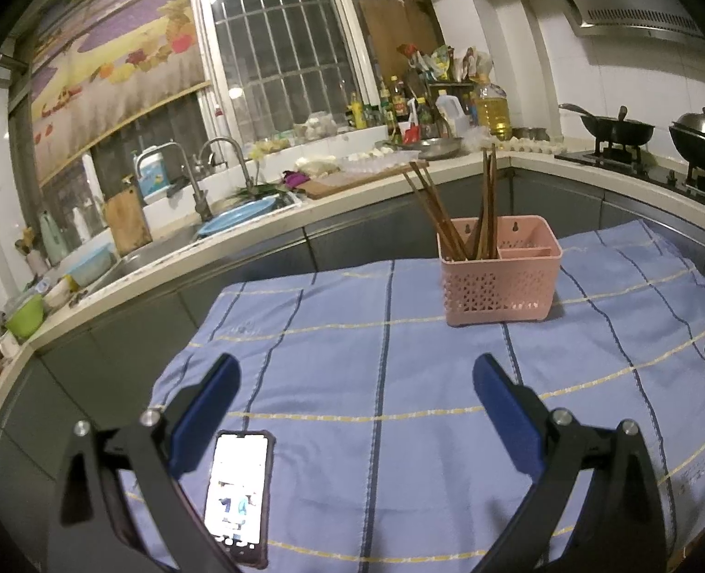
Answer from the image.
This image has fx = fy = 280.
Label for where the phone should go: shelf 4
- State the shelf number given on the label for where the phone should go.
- The phone should go on shelf 4.
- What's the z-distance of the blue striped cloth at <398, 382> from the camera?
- 31.6 cm
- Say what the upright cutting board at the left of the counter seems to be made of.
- It seems to be made of wood.
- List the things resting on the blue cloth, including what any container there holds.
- Phone, pink basket, chopsticks
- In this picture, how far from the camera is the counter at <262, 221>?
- 67.5 cm
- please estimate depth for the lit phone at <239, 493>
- 22.2 cm
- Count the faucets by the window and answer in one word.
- Two
